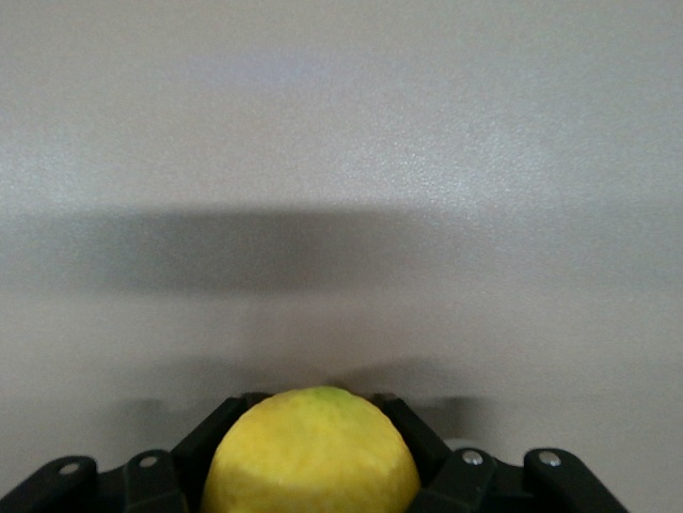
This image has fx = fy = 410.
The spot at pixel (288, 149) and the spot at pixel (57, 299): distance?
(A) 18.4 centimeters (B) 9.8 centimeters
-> (B)
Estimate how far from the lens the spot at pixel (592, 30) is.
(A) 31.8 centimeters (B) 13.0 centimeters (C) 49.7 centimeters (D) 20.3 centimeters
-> (B)
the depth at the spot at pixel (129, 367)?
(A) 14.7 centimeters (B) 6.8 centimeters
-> (A)
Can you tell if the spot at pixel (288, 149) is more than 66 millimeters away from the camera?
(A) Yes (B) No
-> (A)
